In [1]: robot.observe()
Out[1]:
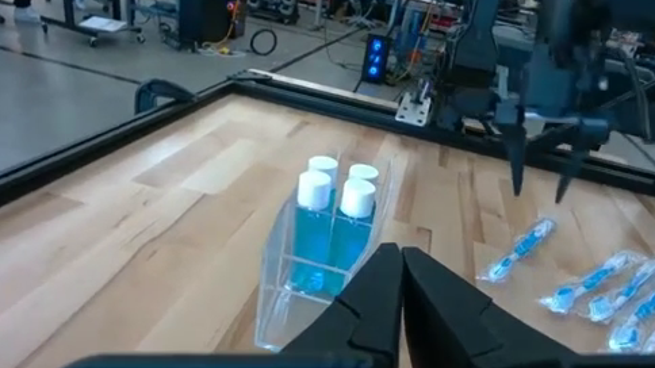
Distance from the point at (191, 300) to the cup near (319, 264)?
Approximately 8.4 centimeters
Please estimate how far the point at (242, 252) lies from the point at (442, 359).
Approximately 27.8 centimeters
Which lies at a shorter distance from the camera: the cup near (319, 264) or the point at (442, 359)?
The point at (442, 359)
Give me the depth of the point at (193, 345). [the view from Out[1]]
Approximately 25.5 centimeters
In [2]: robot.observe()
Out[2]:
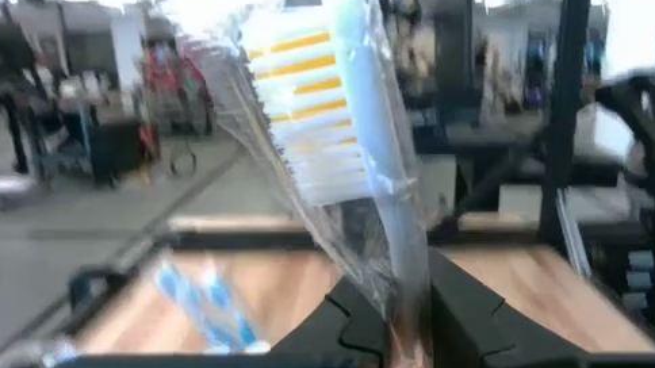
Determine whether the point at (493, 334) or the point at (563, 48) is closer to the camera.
The point at (493, 334)
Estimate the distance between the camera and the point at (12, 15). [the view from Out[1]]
Approximately 341.9 centimeters
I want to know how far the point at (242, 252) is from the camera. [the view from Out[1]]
Approximately 33.6 centimeters
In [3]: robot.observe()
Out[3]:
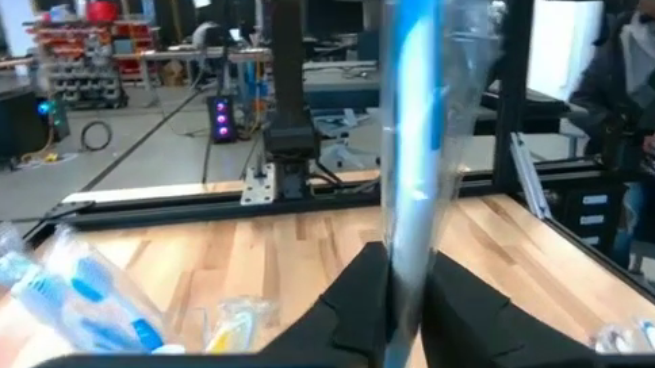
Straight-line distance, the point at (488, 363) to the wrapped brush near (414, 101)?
Approximately 4.5 centimeters
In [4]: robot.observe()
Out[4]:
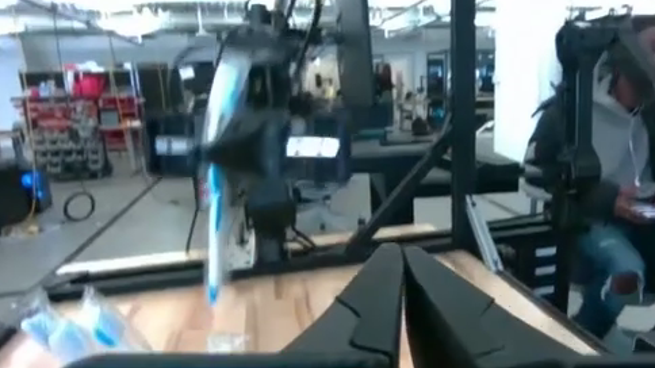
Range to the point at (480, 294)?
Approximately 7.6 centimeters
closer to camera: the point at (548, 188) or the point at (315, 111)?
The point at (315, 111)
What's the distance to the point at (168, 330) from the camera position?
Approximately 60.8 centimeters
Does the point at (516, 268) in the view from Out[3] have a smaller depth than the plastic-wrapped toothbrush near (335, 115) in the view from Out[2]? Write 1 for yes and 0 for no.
0
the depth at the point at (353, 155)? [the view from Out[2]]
Approximately 8.1 centimeters
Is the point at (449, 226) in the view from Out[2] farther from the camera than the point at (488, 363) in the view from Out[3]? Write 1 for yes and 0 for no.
1
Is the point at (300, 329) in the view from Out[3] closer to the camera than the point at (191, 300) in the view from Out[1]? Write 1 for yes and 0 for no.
1
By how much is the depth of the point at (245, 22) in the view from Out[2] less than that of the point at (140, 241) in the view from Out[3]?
59.0 centimeters
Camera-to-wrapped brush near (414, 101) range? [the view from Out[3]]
Approximately 7.9 centimeters
